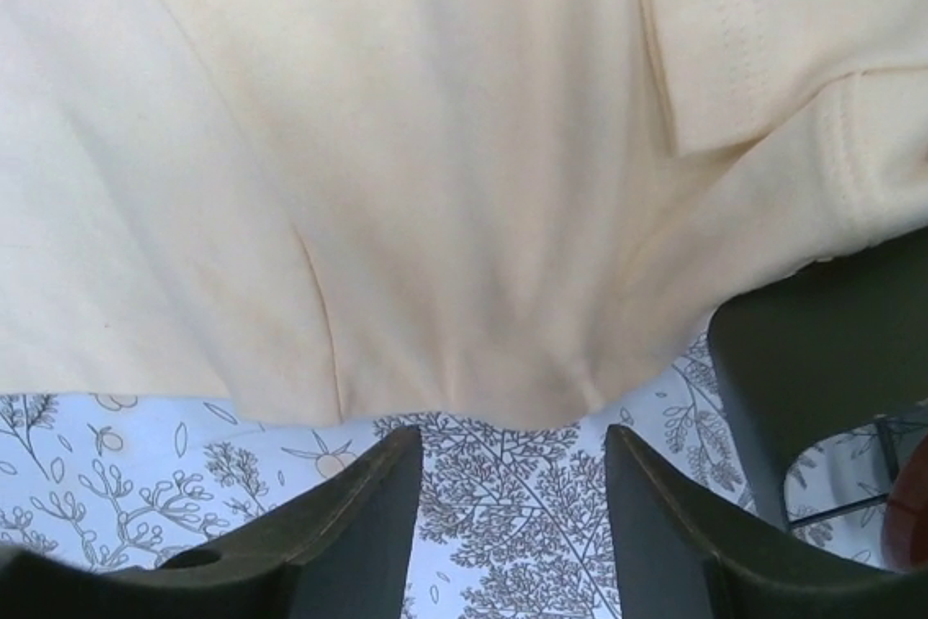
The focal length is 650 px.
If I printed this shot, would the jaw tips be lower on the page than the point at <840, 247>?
yes

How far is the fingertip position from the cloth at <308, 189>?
about 7.8 centimeters

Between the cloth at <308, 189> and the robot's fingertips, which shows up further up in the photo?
the cloth at <308, 189>

